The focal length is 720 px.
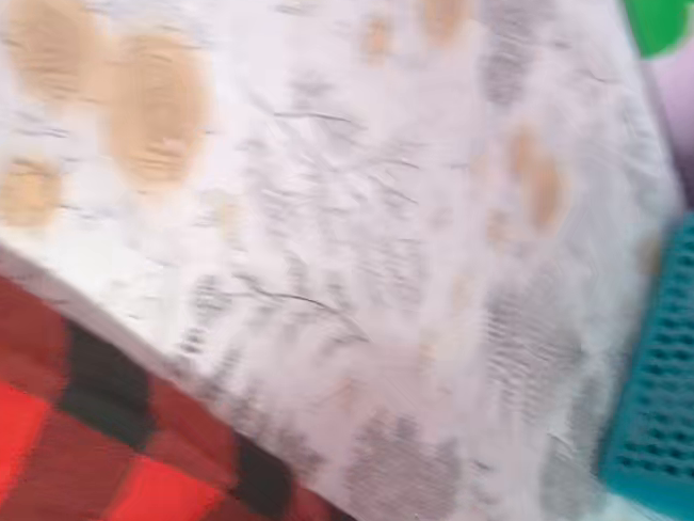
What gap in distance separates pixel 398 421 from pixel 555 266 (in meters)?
0.165

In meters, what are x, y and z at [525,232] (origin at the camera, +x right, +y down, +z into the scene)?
(0.086, -0.009, 0.450)

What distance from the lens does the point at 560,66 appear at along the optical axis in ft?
1.509

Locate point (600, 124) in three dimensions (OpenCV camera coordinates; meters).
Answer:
(0.132, -0.065, 0.511)

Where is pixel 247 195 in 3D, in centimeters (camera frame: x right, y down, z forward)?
(-3.6, -2.1, 26.8)

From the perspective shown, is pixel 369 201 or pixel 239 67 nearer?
pixel 239 67

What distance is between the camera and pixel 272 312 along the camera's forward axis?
0.283 meters

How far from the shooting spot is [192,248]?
24.7 centimetres

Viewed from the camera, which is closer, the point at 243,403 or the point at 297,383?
the point at 243,403

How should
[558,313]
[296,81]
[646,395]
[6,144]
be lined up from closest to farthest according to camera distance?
[6,144] < [296,81] < [558,313] < [646,395]

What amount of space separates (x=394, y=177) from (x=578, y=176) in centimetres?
18.4

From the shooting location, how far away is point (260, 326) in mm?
279

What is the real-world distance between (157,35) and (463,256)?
0.212m

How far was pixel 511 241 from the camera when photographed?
0.439 meters

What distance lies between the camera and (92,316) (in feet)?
0.701

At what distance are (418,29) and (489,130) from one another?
0.077m

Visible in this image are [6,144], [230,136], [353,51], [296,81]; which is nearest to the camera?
[6,144]

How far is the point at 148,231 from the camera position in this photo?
0.756 feet

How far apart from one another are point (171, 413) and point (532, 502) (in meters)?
0.348

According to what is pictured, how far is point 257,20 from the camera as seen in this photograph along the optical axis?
26.6 cm

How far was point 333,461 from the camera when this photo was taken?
1.064ft

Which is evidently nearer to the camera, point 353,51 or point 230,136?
point 230,136

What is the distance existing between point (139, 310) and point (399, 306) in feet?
0.506
